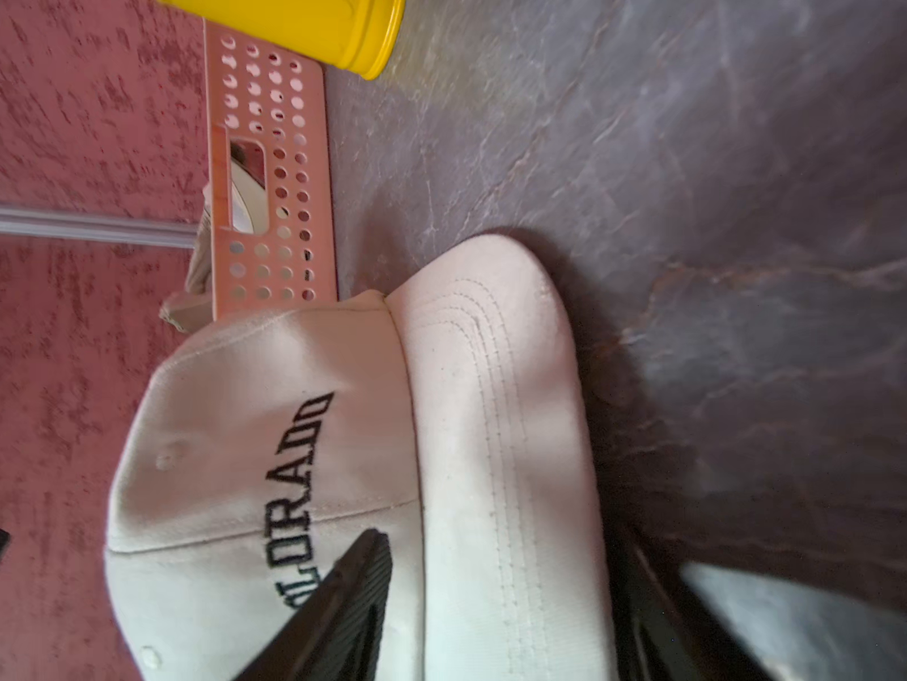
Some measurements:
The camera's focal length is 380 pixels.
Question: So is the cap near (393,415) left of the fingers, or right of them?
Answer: left

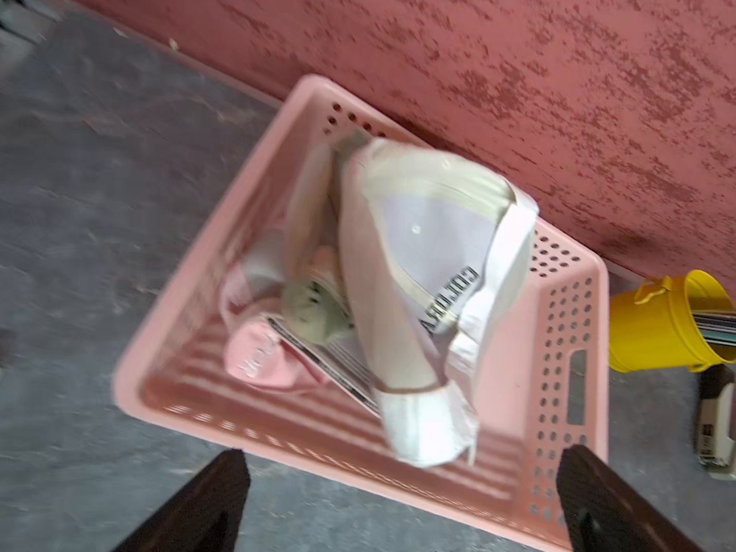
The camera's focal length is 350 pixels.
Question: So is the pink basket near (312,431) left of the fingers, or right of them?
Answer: left

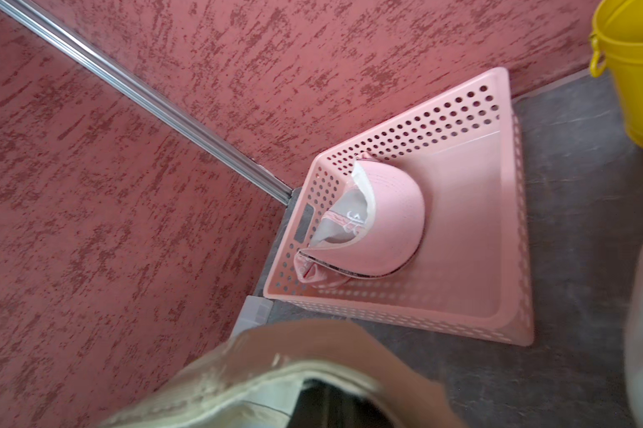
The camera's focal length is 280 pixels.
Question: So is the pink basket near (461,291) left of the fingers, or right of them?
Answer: right

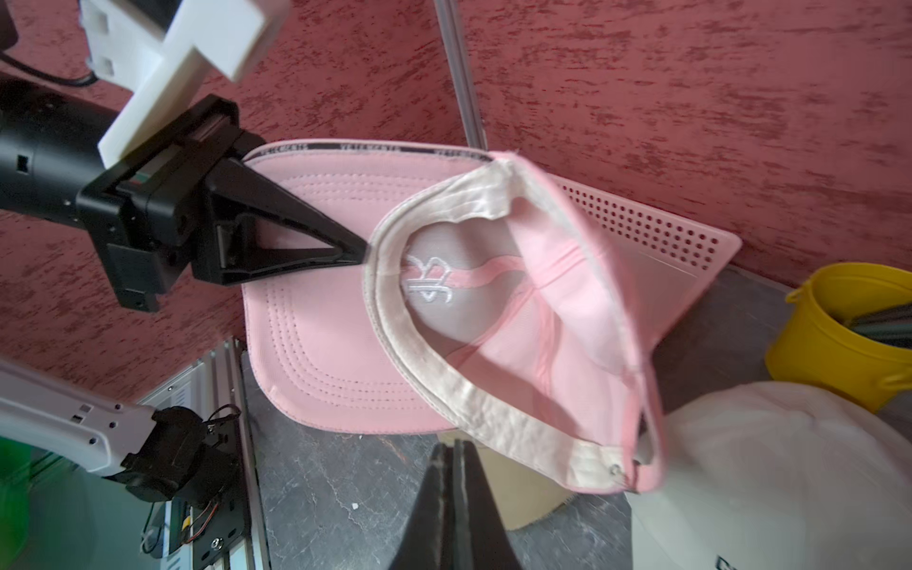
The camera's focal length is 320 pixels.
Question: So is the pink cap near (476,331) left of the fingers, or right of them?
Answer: right

